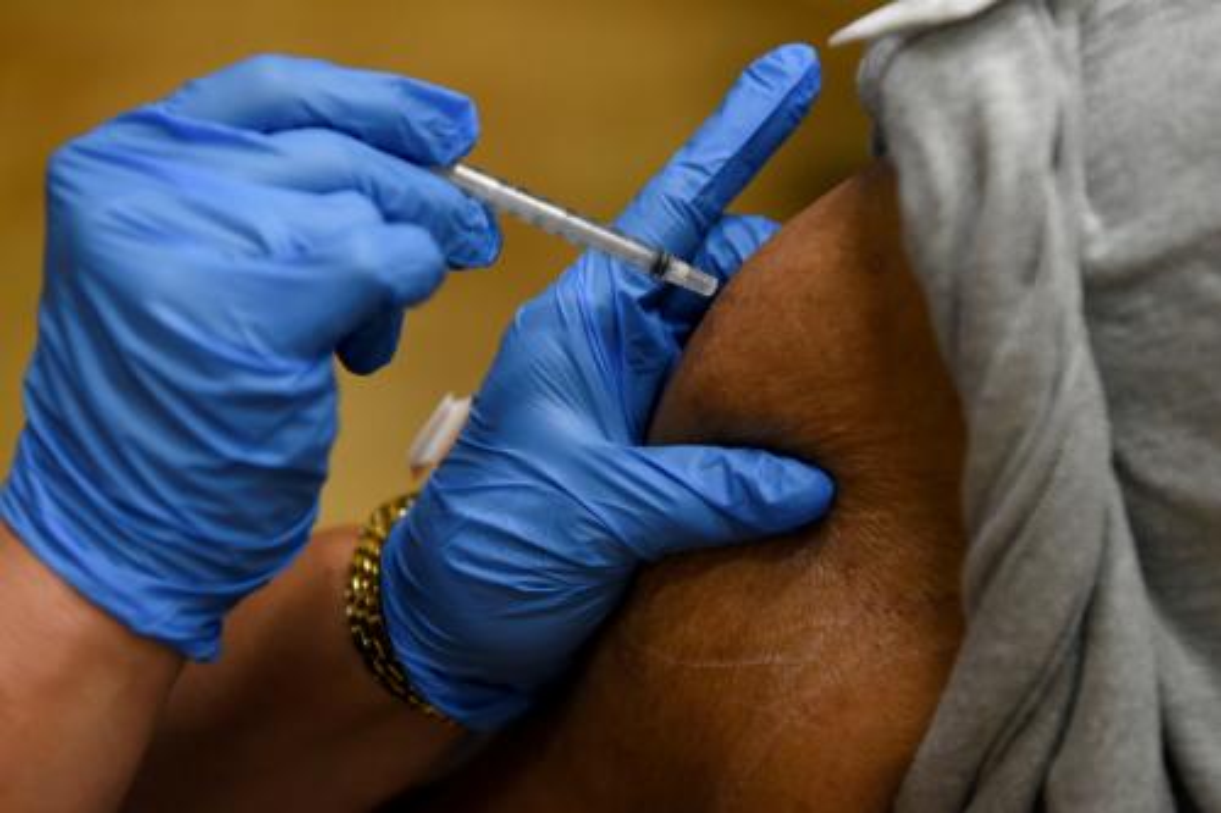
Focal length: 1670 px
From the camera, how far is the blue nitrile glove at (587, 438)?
15.7 inches
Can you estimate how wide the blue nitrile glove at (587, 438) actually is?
3.2 inches
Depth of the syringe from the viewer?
15.4 inches
